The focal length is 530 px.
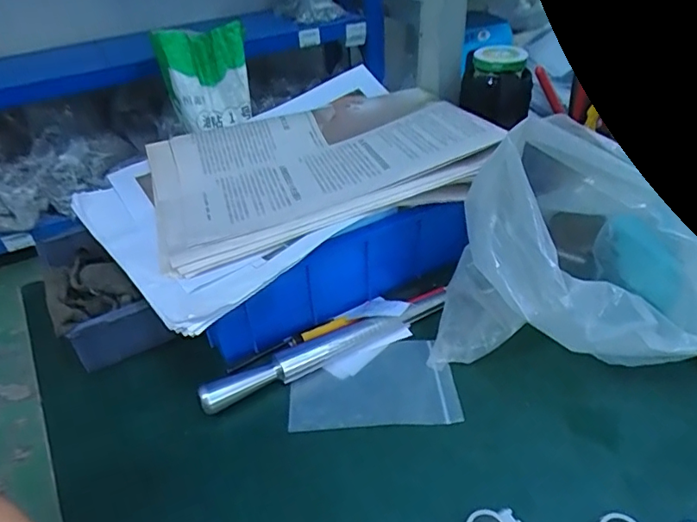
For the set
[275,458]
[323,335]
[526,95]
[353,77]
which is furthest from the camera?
[353,77]

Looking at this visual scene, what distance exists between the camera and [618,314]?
31.9cm

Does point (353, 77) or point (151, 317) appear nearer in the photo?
point (151, 317)

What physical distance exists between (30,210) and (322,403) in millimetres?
2433

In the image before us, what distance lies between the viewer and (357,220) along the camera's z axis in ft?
1.297

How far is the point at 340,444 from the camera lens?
0.363 metres

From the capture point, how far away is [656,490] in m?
0.328

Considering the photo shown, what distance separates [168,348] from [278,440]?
0.138 m

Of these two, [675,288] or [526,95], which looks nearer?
[675,288]

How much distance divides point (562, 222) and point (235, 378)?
0.990 feet

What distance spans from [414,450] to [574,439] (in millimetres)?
109

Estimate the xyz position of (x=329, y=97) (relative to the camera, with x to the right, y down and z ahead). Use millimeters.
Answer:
(-20, -172, 554)

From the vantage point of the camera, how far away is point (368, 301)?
18.39 inches

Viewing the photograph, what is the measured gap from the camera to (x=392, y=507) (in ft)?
1.077

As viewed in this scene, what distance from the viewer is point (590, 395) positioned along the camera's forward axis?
1.259 feet

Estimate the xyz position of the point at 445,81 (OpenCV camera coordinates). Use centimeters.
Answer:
(9.6, -17.7, 51.8)

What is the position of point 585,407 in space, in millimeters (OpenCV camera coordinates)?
(169, 105, 376)

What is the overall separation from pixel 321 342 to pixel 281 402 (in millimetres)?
56

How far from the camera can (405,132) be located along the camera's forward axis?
0.456 meters

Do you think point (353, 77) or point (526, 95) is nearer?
point (526, 95)

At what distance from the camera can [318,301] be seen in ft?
1.421

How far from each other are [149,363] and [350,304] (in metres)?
0.175

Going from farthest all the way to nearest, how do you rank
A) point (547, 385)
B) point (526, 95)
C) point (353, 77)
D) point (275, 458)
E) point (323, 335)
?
point (353, 77), point (526, 95), point (323, 335), point (547, 385), point (275, 458)
